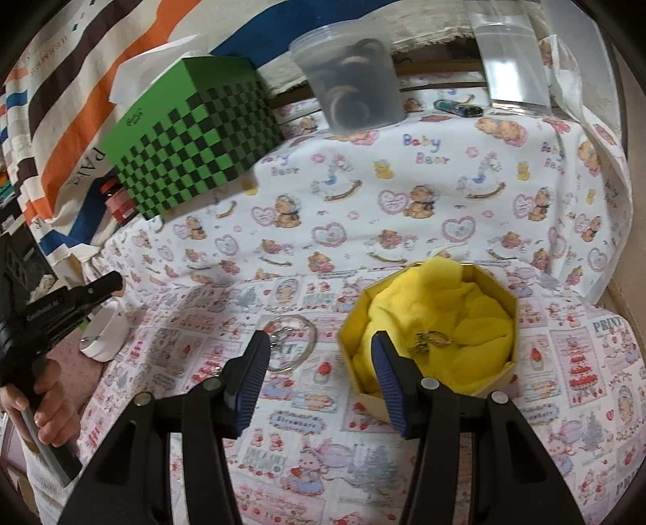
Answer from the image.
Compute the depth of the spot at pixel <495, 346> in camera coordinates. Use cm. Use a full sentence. The distance between the lens and the spot at pixel <495, 346> is 11.8 cm.
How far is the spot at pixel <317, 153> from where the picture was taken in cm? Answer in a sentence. The distance from the camera to the spot at pixel <317, 153> comes out to 19.7 cm.
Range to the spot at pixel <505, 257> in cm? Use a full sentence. From where the picture was taken, the spot at pixel <505, 257> is about 21.1 cm away.
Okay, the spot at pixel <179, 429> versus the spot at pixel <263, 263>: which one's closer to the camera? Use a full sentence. Out of the spot at pixel <179, 429> and the spot at pixel <263, 263>, closest to the camera is the spot at pixel <179, 429>.
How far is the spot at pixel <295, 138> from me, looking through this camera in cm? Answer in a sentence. The distance from the camera to the spot at pixel <295, 138> comes out to 25.6 cm.
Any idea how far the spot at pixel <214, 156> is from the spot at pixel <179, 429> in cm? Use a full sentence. The real-world distance between the spot at pixel <214, 156> and the spot at pixel <179, 429> is approximately 21.0 cm.
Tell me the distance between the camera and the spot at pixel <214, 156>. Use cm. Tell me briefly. The spot at pixel <214, 156> sits 19.1 cm from the camera.
